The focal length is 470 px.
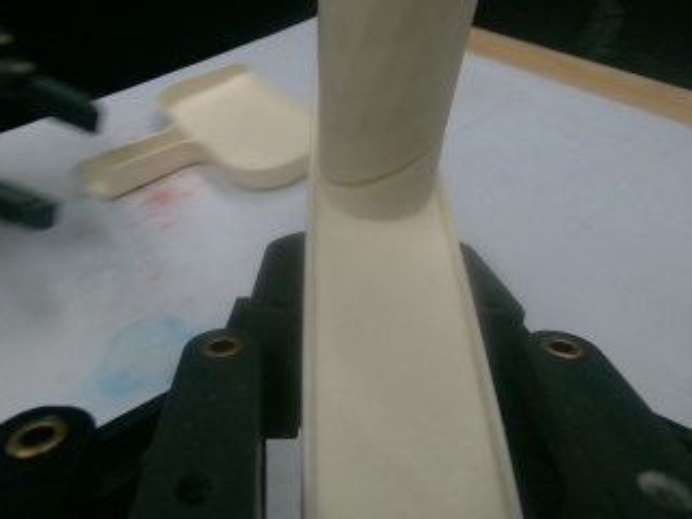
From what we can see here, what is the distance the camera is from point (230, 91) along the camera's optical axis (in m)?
0.420

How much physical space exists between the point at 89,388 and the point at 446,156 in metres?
0.265

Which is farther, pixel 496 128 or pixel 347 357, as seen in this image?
pixel 496 128

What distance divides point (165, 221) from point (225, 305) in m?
0.088

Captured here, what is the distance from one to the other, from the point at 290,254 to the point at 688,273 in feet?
0.816

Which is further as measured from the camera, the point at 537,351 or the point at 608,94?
the point at 608,94

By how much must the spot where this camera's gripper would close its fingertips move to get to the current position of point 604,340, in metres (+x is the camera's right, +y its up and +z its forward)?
(0.118, -0.032, 0.115)

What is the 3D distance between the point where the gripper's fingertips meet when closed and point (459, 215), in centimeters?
19.6

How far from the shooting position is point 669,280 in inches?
9.92

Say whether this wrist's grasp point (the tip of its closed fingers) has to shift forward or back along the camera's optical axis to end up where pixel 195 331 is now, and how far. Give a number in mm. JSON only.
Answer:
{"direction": "forward", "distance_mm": 126}

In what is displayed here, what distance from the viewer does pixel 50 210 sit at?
0.766 feet

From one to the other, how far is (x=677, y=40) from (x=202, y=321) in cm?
176.6

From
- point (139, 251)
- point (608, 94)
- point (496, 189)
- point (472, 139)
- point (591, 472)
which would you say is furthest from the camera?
point (608, 94)

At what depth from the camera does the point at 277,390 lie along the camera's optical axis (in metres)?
0.076

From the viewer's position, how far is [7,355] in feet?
0.763

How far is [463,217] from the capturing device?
29.3cm

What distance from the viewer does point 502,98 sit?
1.295 feet

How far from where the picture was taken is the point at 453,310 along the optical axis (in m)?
0.081

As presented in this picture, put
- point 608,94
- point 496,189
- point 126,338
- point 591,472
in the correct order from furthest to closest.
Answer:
point 608,94, point 496,189, point 126,338, point 591,472

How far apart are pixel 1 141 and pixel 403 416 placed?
17.63 inches

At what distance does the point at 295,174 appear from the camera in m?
0.318

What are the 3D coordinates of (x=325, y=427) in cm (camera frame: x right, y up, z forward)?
(-0.3, -2.4, 6.8)

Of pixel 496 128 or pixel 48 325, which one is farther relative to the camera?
pixel 496 128

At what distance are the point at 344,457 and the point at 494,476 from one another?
20 millimetres

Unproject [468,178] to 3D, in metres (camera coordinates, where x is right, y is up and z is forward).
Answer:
(0.082, 0.055, 0.320)

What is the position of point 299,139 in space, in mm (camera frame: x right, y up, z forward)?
(-36, 92, 358)

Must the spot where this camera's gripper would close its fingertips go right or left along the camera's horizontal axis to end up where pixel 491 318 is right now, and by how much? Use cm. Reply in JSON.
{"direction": "right", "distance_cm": 2.1}
